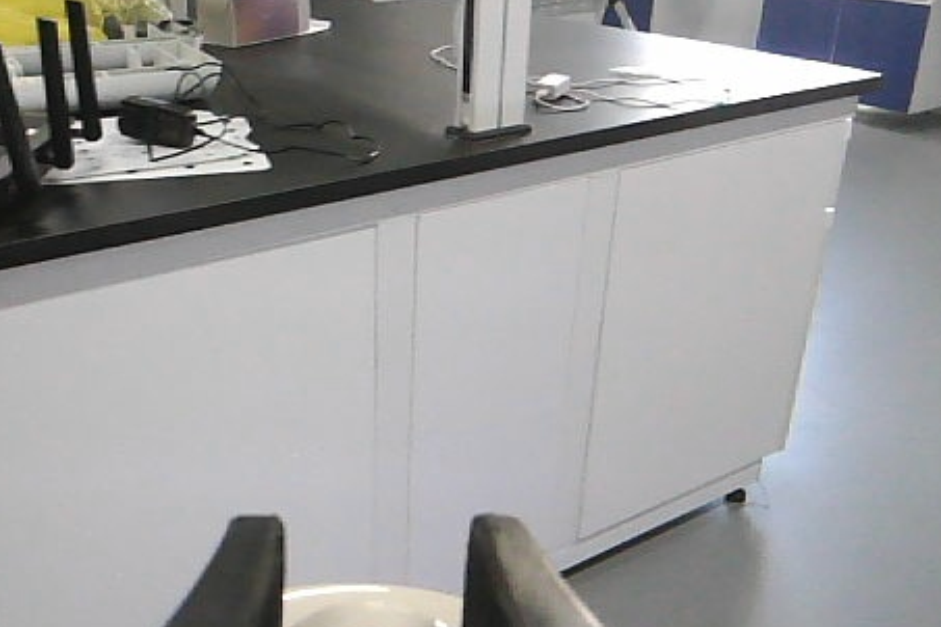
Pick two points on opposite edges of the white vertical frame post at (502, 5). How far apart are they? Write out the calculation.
Actual size ~ 9.1 cm
Edge pixels: (461, 4), (531, 7)
Size in the image = sqrt((531 - 461)**2 + (7 - 4)**2) = 70 px
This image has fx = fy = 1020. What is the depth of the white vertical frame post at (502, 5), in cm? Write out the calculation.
Depth = focal length * actual size / size in the image = 1020 * 9.1 / 70 = 132.6 cm
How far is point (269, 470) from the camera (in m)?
1.252
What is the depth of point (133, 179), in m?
1.123
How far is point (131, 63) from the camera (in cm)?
158.5
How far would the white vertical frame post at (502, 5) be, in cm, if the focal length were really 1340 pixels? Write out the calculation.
Depth = focal length * actual size / size in the image = 1340 * 9.1 / 70 = 174.2 cm
